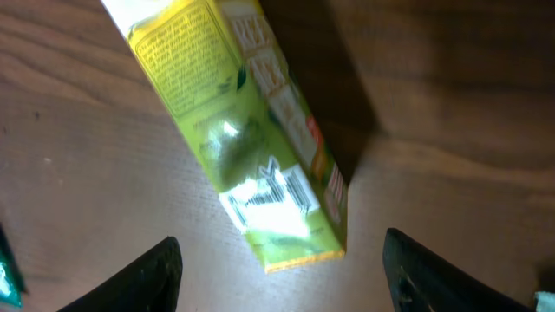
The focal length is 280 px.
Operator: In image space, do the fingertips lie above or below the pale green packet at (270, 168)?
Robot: below
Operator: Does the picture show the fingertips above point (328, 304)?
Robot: yes
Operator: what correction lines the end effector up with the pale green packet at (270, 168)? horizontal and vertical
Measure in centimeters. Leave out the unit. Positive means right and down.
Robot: (-0.1, -2.4)
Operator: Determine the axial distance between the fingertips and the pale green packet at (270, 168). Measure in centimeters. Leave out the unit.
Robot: 1.9
